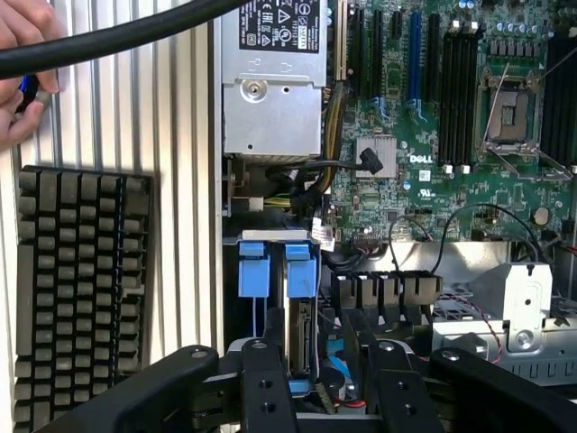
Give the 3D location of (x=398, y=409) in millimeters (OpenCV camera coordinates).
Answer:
(24, 41, 76)

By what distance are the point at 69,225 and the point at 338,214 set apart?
28.0 centimetres

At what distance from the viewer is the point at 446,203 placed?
0.406m

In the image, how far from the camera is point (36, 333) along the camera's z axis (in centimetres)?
36.0

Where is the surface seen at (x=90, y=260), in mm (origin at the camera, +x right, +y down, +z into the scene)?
(-202, 41, 361)

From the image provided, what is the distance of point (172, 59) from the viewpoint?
37.7 cm

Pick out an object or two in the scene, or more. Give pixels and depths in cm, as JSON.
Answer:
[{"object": "disk", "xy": [301, 339], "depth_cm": 26.3}]

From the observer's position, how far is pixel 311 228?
0.332 meters

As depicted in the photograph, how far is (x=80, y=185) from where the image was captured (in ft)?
1.153

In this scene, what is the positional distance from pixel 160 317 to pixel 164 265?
6.2 cm

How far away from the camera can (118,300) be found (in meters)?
0.370

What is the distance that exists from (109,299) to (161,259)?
0.217 feet

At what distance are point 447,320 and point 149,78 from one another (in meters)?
0.391

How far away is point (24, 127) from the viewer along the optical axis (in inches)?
13.51

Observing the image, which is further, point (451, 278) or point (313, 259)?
point (451, 278)

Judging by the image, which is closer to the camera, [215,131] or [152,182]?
[215,131]

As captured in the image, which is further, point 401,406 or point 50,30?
point 50,30

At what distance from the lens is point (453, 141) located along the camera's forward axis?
1.291ft
